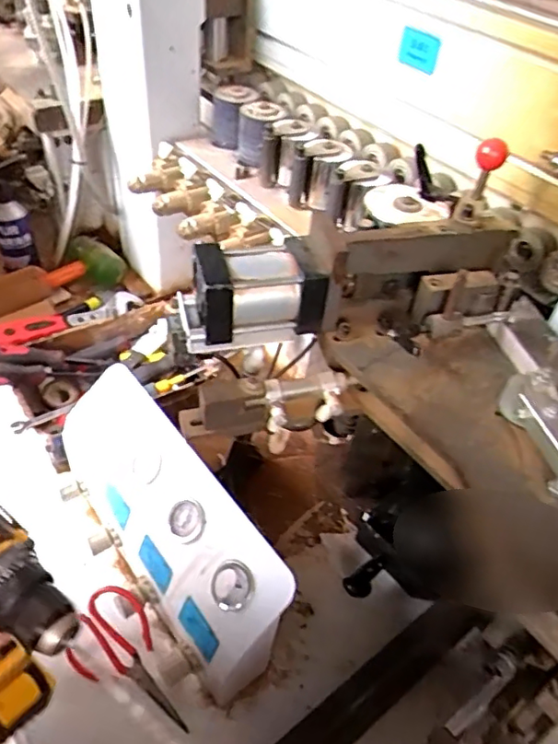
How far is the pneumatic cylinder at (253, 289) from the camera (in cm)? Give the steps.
Edges: (178, 298), (327, 298)
Actual size ≈ 15.2 cm
Apparent size = 327 − 178 = 149 px
Focal length ≈ 580 px
Distance = focal length × actual size ÷ apparent size = 580 × 15.2 ÷ 149 = 59.2 cm
